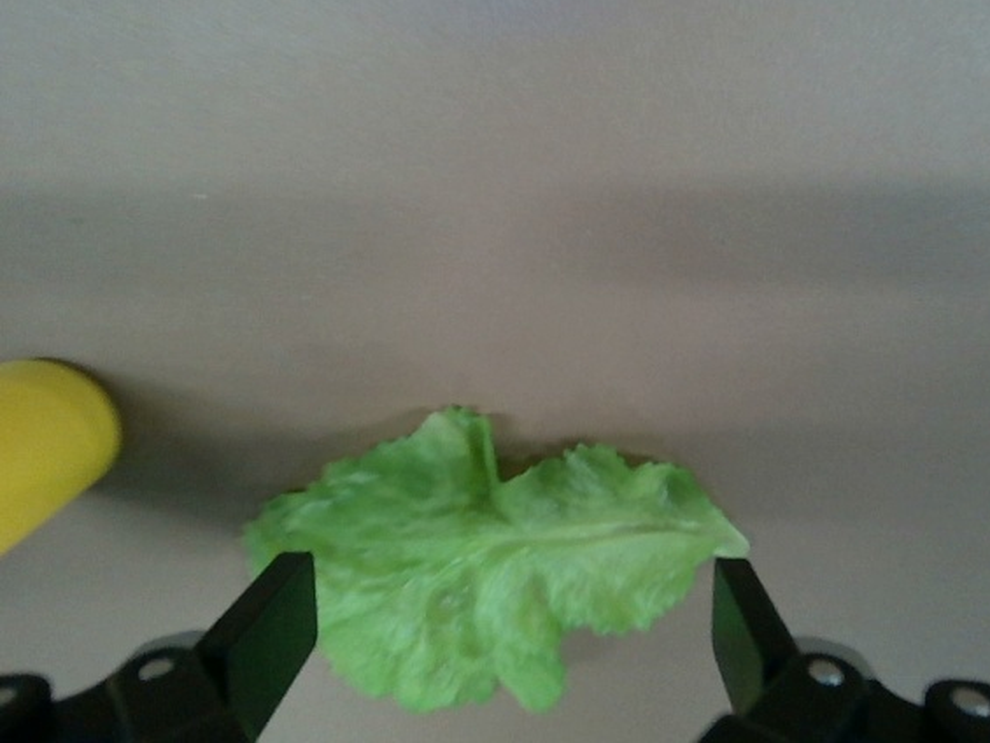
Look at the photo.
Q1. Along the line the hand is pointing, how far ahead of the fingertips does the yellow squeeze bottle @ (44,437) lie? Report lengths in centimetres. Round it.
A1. The yellow squeeze bottle @ (44,437) lies ahead of the gripper tips, along the gripper axis, by 3 centimetres.

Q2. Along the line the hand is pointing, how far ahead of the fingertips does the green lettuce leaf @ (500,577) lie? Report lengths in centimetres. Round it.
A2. The green lettuce leaf @ (500,577) lies ahead of the gripper tips, along the gripper axis, by 6 centimetres.

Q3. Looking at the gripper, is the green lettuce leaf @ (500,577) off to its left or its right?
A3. From the hand's current position, the green lettuce leaf @ (500,577) is to the left.

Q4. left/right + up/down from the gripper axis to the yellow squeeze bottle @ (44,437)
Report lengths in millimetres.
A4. The alignment correction needed for the yellow squeeze bottle @ (44,437) in the end effector's frame is 139 millimetres left and 24 millimetres up.

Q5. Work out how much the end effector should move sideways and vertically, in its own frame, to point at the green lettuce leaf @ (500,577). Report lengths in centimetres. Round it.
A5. To center the green lettuce leaf @ (500,577) on the tool axis, the gripper moves 1 centimetre left and 3 centimetres down.

